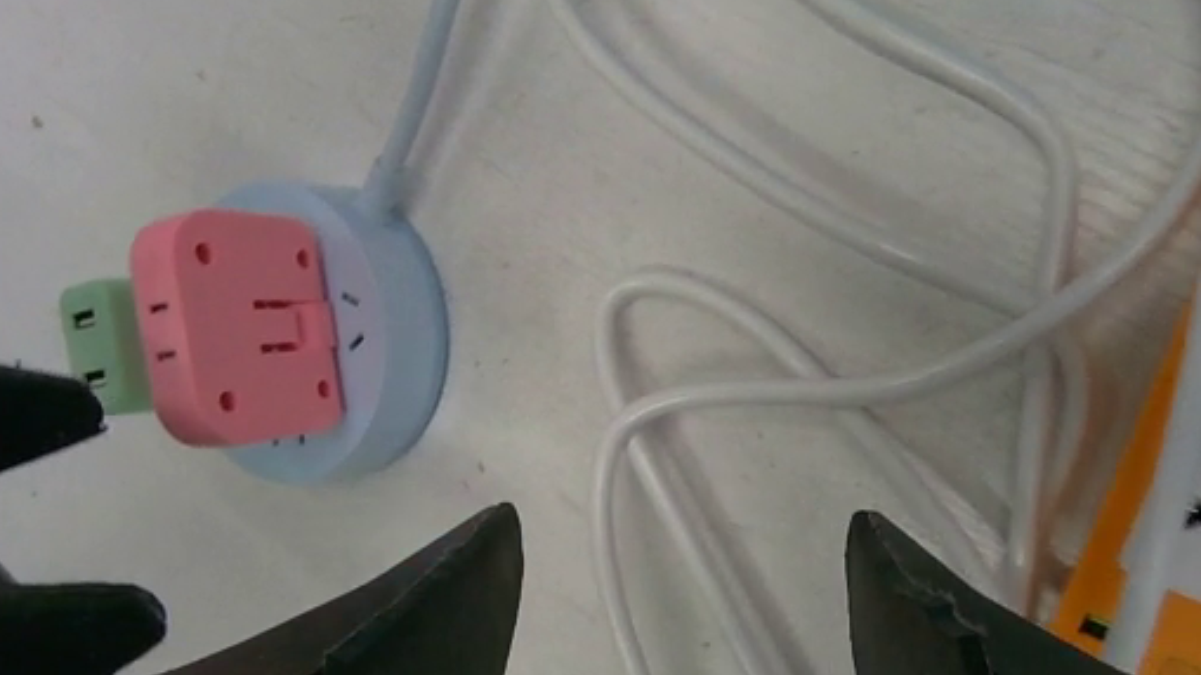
width (the small pink plug near x=230, y=286) ... 55 millimeters
